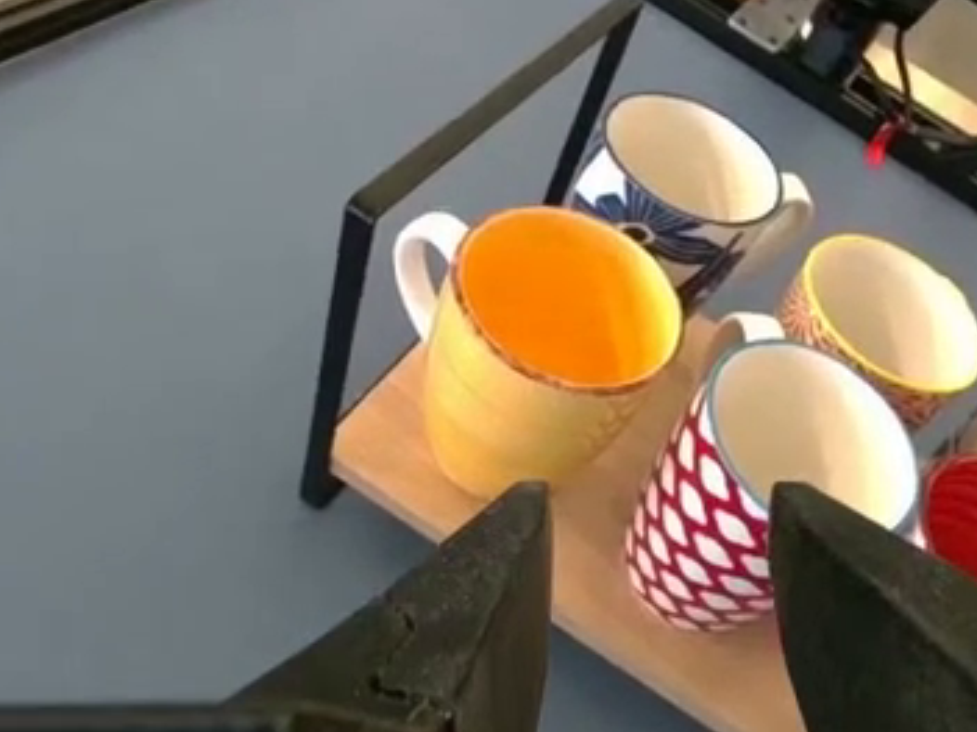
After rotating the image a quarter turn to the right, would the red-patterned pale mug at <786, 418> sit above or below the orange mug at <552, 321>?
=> Below.
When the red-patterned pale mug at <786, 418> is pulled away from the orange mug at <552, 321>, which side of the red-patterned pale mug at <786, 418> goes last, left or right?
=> Left.
